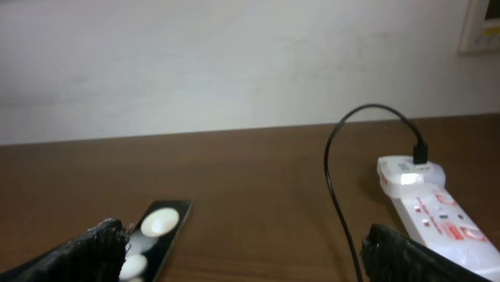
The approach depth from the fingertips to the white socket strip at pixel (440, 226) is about 0.146 m.
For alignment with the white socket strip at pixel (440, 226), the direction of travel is right.
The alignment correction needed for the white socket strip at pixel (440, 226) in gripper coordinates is 0.215 m to the right and 0.133 m down.
